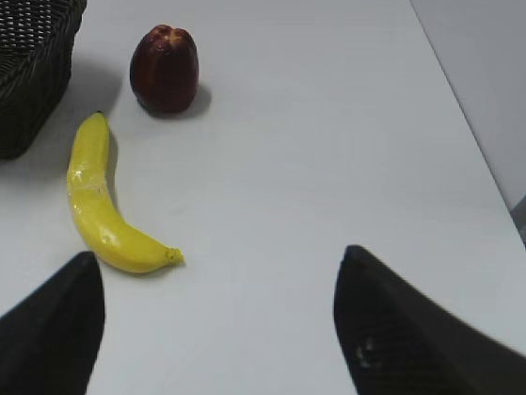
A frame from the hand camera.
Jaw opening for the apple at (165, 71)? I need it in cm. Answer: 7 centimetres
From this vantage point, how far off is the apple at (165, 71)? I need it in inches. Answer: 18 inches
